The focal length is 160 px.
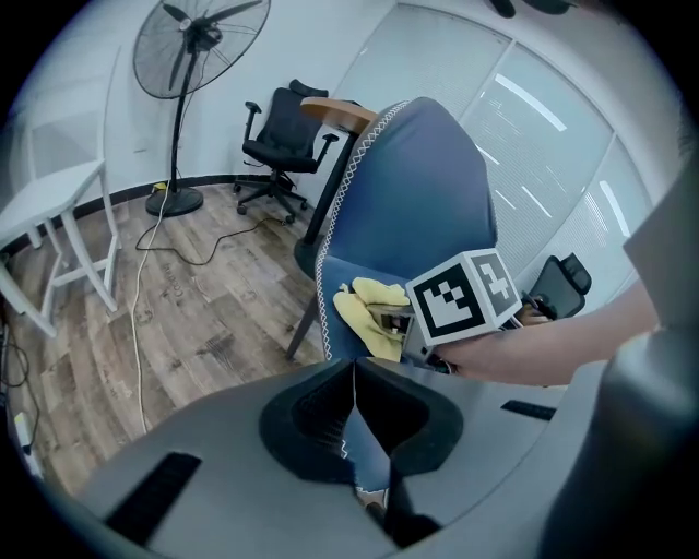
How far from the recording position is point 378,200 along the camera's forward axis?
26.0 centimetres

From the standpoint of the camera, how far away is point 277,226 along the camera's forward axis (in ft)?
3.486

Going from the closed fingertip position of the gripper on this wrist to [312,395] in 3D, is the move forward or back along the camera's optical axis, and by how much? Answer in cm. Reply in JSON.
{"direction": "back", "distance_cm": 4.7}

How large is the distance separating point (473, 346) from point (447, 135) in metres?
0.370

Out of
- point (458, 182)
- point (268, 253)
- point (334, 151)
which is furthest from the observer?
point (334, 151)

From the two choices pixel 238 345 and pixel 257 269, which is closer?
pixel 238 345

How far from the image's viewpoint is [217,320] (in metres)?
0.496

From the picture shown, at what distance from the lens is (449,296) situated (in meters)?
0.118

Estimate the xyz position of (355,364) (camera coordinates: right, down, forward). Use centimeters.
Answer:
(0.3, 5.5, 9.7)

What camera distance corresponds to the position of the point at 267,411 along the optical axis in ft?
0.155

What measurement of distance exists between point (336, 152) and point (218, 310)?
1.454 meters

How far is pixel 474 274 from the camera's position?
0.104m

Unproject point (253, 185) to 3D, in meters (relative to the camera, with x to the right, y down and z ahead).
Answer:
(-0.796, -0.762, 1.138)

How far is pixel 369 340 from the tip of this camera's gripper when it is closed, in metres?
0.125

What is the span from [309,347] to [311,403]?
599 mm

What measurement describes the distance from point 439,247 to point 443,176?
0.550 ft

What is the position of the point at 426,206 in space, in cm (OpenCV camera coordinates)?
(15.2, -14.3, 30.0)

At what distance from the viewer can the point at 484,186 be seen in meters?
0.327

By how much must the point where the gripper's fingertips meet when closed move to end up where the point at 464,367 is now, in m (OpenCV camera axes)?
(0.102, 0.034, 0.019)

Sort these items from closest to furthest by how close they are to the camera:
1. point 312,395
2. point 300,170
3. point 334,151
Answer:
point 312,395
point 300,170
point 334,151

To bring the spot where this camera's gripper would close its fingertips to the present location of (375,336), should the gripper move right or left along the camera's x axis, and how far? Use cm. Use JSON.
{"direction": "right", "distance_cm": 2.7}

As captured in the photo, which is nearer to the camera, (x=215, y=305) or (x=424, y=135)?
(x=424, y=135)

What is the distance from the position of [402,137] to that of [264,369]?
0.695 meters

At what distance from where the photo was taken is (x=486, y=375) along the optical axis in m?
0.111

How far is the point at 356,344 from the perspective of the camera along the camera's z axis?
0.754ft

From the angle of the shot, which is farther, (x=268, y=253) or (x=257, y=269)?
(x=268, y=253)

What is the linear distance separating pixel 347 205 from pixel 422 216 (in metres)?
0.161
